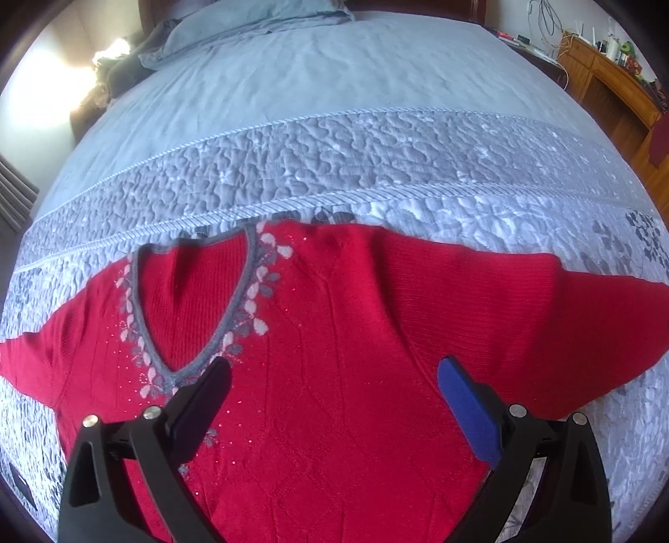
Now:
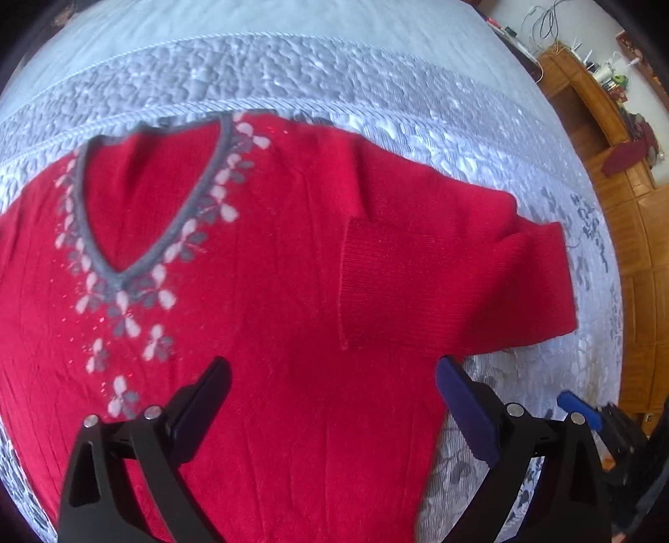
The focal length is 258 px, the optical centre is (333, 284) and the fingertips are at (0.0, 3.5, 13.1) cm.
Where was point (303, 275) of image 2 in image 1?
[328, 385]
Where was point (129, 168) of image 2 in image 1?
[176, 278]
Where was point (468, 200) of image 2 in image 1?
[504, 275]
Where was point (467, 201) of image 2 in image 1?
[502, 277]
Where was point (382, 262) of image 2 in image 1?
[404, 368]
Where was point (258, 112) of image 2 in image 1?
[280, 217]
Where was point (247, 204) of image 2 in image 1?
[275, 318]
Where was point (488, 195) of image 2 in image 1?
[527, 262]
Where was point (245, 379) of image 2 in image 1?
[274, 470]
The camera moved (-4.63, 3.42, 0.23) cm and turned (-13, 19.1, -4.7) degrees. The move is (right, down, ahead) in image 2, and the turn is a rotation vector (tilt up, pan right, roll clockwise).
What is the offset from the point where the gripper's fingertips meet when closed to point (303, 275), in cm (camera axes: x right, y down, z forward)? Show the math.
In image 1: (328, 385)
Lens distortion: small
With the camera's turn undone = (328, 385) rotated by (13, -19.1, 4.7) degrees = (235, 322)
Parallax in x = 235 - 303 = -68 px
Pixels from centre = 235 - 333 = -98 px
Depth = (focal length * move right - pixels from centre * move ahead) / parallax = (258 * (-4.63) - (-98) * 0.23) / (-68) = (-1194.54 - (-22.54)) / (-68) = -1172 / (-68) = 17.2 cm
Right of the camera = (x - centre x) * depth / focal length = (303 - 333) * 17.2 / 258 = -2.0 cm
Down from the camera = (y - centre y) * depth / focal length = (275 - 284) * 17.2 / 258 = -0.6 cm
From the fingertips = (right, down, depth) - fingertips = (-2.0, -0.6, 17.2) - (0.0, 3.5, 13.1) = (-2.0, -4.1, 4.1) cm
If I closed now, would that point be between the fingertips? no
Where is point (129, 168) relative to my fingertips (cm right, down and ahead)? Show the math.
In image 1: (176, 278)
Lens distortion: too large to triangulate
Depth by eye ~ 14.9 cm
Right of the camera ~ -17.2 cm
Down from the camera ~ -9.8 cm
From the fingertips = (right, down, depth) - fingertips = (-17.2, -9.8, 14.9) - (0.0, 3.5, 13.1) = (-17.2, -13.3, 1.8) cm
If I closed now, would that point be between the fingertips? no
